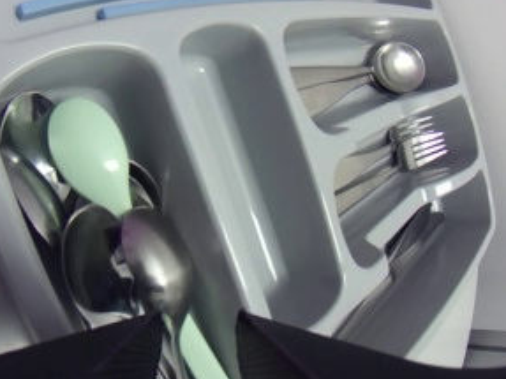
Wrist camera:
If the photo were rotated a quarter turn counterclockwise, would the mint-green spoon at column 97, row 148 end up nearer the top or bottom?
bottom
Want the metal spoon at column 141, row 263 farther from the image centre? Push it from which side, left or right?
right
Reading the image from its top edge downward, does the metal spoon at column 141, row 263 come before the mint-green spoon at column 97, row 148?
no
